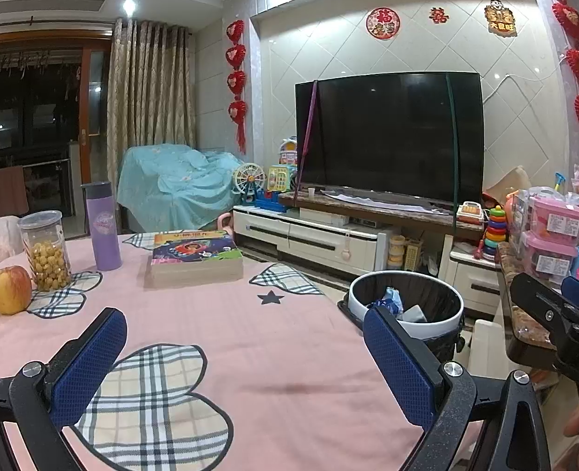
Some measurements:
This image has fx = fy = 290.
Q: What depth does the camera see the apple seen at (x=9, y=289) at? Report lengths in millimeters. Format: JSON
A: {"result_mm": 293}
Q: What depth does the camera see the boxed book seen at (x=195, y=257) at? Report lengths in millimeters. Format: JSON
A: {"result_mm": 532}
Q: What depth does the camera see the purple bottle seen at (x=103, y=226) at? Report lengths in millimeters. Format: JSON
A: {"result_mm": 516}
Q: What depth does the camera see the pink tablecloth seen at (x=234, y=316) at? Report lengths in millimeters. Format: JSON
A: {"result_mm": 421}
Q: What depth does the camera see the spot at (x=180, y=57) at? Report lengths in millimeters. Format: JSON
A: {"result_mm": 2505}
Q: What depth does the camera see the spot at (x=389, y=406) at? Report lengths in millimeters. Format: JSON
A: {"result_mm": 254}
